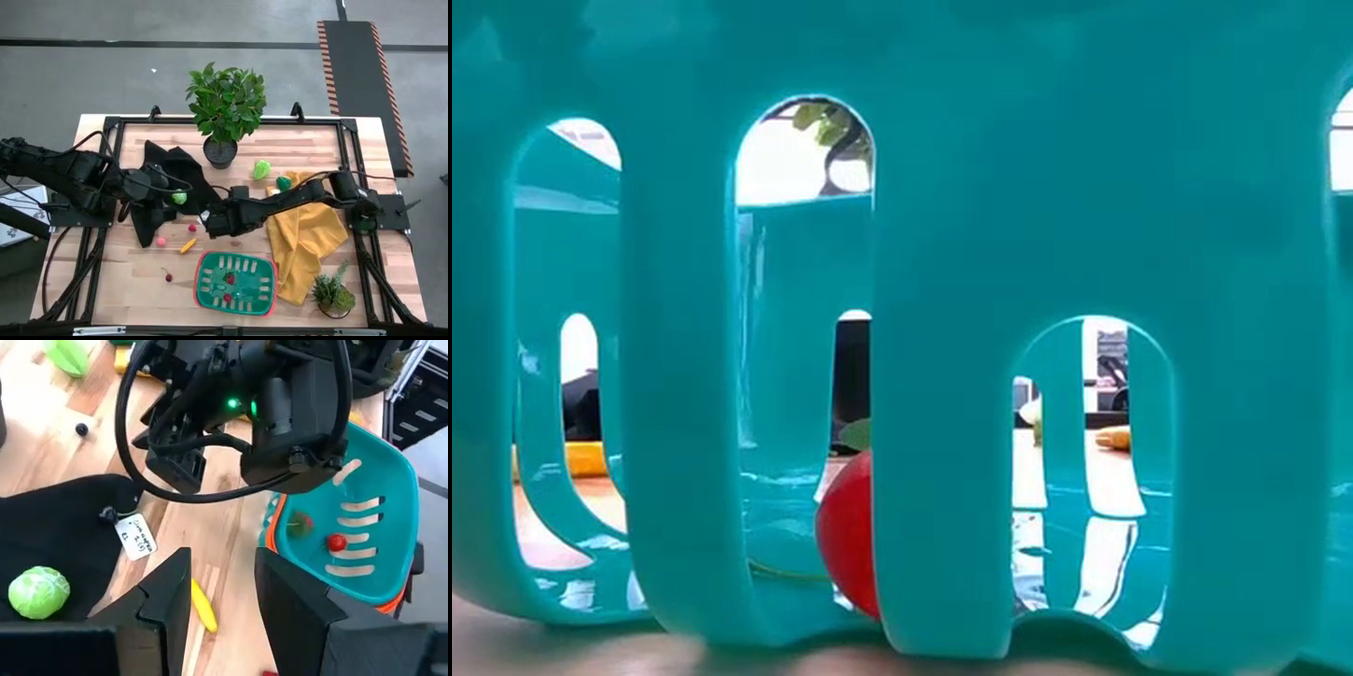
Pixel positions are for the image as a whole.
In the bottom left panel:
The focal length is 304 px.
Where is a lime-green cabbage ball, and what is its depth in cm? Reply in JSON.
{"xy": [38, 592], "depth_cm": 28.0}
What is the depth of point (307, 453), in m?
0.176
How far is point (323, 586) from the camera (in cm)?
7.5
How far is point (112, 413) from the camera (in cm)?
41.1
